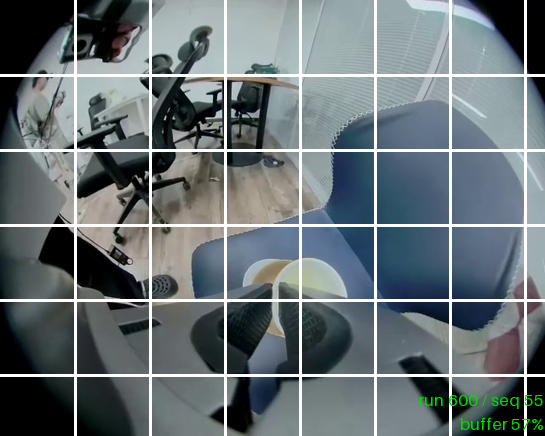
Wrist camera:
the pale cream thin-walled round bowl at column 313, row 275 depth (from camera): 13.0 cm
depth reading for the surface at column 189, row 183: 92.3 cm
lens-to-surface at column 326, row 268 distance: 12.9 cm
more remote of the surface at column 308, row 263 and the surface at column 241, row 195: The surface at column 241, row 195
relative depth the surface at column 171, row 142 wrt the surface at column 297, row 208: -43.0 cm
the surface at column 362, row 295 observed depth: 25.6 cm
